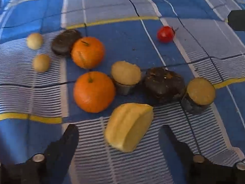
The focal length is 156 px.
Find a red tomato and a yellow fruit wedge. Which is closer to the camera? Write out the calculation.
Red tomato: pixel (165, 34), depth ≈ 21.2 cm
Yellow fruit wedge: pixel (128, 126), depth ≈ 13.0 cm
Depths: 13.0 < 21.2
Closer: yellow fruit wedge
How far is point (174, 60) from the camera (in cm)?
20.6
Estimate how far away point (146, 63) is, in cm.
20.2
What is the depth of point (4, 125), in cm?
12.5
